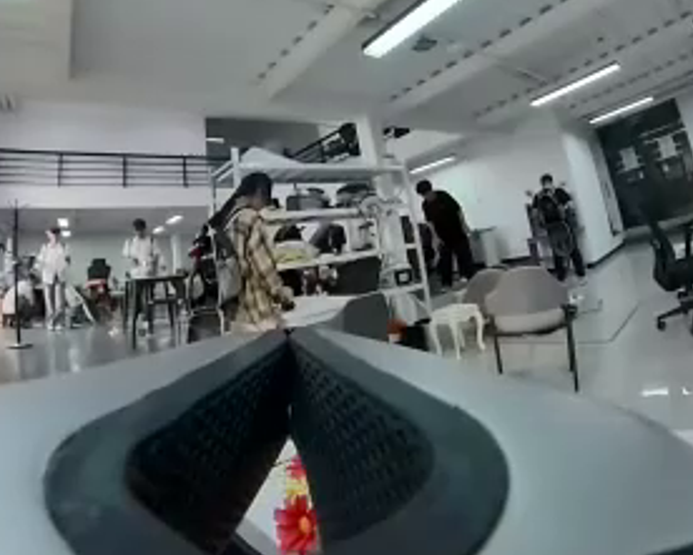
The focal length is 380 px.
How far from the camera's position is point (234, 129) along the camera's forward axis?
5482 mm

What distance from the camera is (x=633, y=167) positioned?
501.5cm

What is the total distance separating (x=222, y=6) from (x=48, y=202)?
15.344 ft

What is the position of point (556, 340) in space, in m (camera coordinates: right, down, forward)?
(1.795, 0.616, 3.280)

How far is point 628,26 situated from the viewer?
3395 mm

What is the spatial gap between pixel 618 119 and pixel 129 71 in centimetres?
665.1

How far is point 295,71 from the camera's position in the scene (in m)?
3.086

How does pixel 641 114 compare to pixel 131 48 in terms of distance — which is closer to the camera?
pixel 131 48

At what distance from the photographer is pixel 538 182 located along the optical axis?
4.981 metres

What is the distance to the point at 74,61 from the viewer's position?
7.888 feet

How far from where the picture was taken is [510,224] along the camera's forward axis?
17.322 feet

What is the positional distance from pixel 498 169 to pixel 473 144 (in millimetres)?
501

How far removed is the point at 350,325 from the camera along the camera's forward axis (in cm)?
199.6

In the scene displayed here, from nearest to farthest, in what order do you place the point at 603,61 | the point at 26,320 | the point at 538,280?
the point at 538,280 < the point at 603,61 < the point at 26,320

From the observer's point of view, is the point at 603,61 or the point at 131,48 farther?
the point at 603,61

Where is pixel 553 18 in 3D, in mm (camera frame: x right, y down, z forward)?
(2150, -2328, 2936)

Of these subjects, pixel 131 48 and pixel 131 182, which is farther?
pixel 131 182

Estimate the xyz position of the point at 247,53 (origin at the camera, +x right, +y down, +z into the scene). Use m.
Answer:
(-0.894, -2.006, 2.954)

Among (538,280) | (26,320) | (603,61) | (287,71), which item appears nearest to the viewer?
(538,280)

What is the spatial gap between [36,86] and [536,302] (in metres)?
4.201

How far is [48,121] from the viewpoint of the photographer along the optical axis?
182.64 inches

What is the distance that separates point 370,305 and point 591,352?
5.936 feet

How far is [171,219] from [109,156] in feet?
4.755
